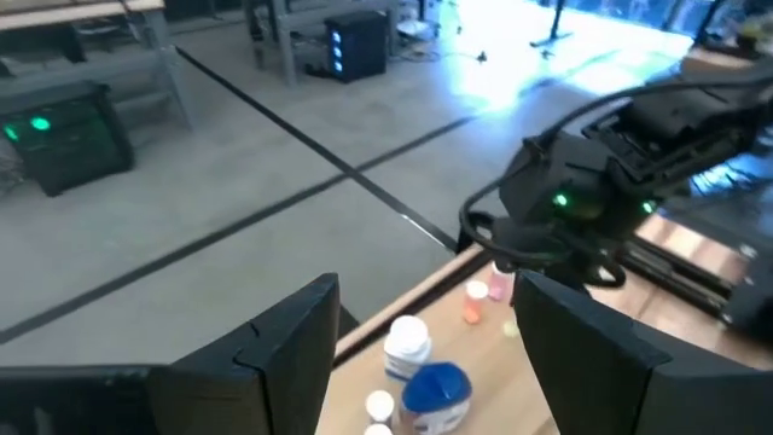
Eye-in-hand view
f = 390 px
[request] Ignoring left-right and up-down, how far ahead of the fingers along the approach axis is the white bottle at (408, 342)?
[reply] 24.5 cm.
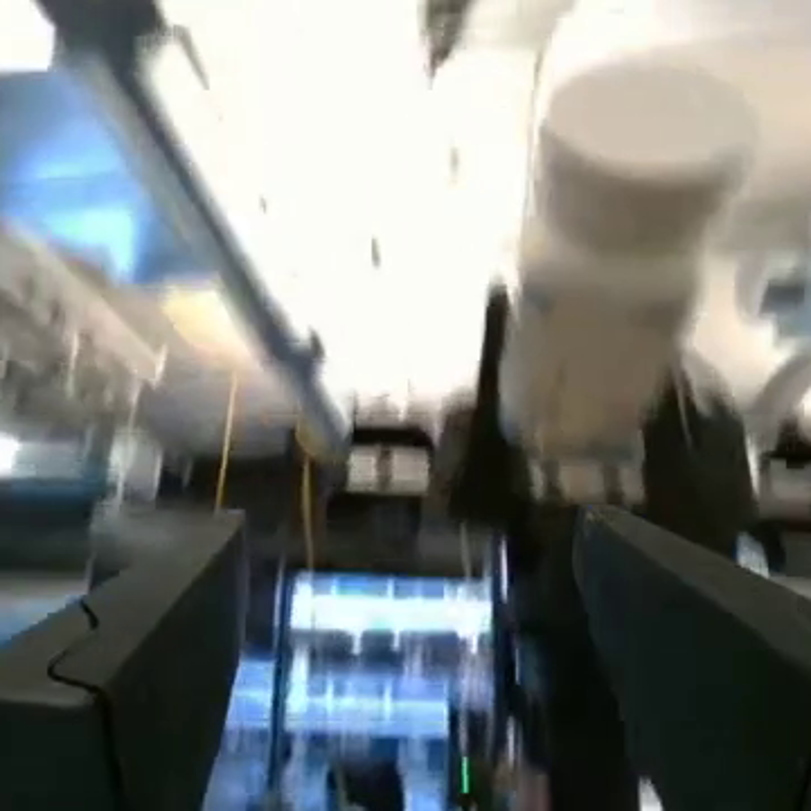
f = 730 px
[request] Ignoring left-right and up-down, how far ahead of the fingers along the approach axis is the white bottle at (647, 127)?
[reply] 5.1 cm.
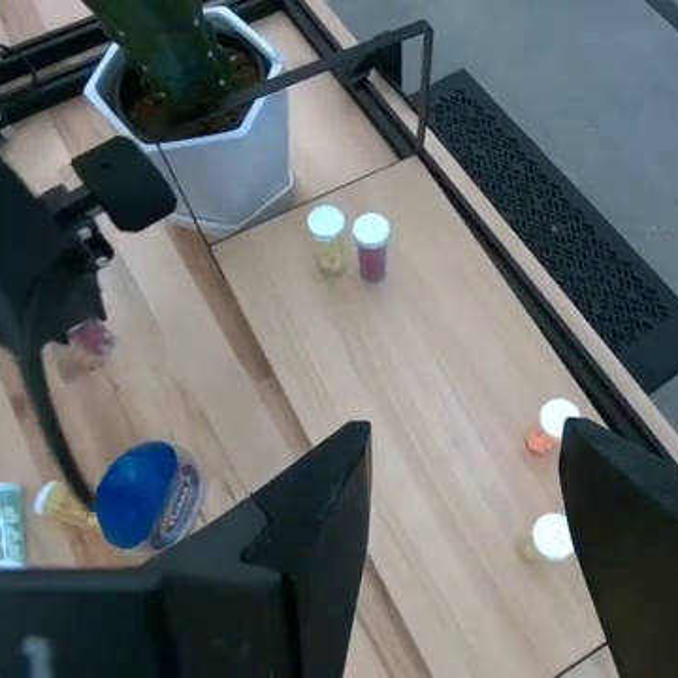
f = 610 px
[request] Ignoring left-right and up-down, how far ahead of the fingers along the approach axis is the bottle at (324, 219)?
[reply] 35.1 cm.
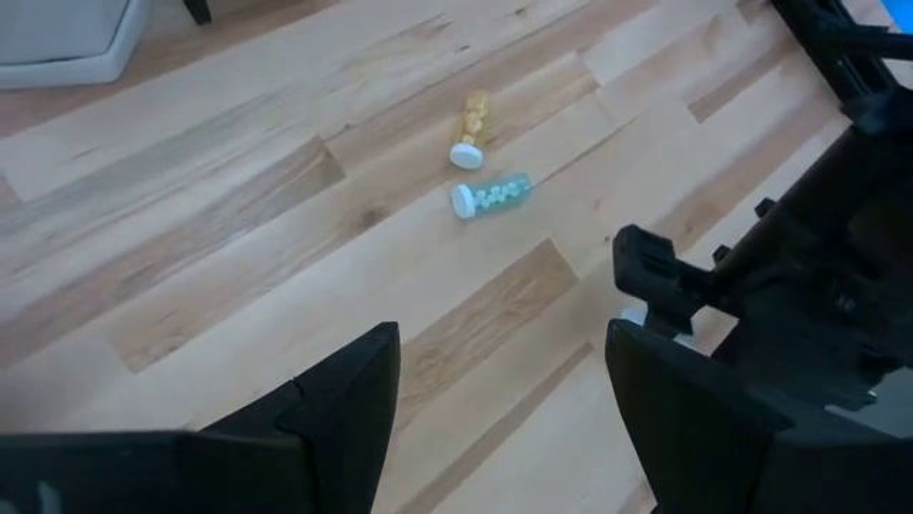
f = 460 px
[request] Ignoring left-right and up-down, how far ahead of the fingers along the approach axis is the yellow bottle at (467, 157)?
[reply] 28.4 cm.
